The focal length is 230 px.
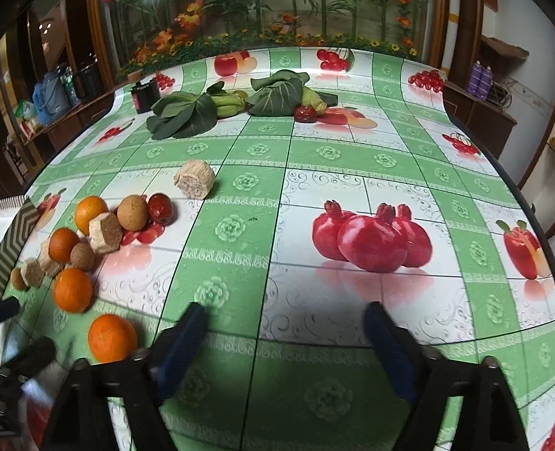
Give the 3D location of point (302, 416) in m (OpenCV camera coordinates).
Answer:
(0.011, 0.088, 0.080)

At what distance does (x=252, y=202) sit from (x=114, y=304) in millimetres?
123

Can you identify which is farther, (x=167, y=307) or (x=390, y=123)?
(x=390, y=123)

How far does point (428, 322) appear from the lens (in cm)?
10.6

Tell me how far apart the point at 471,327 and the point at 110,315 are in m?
0.21

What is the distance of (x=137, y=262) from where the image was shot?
13.9cm

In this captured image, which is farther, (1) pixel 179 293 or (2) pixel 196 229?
(2) pixel 196 229

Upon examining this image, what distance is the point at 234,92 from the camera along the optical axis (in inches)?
11.82

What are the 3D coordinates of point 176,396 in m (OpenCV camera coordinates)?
(-0.052, 0.085, 0.085)

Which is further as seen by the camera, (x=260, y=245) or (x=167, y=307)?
(x=260, y=245)

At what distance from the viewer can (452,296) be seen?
11.4cm

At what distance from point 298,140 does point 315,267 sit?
0.15m

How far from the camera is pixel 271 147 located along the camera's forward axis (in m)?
0.22

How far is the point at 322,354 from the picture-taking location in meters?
0.10

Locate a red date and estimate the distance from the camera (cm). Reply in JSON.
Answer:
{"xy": [159, 207], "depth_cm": 15.0}

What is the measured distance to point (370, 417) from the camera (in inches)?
2.98

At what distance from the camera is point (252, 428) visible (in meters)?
0.08

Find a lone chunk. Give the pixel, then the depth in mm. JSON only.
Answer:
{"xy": [194, 179], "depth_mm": 156}

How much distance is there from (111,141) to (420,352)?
443mm
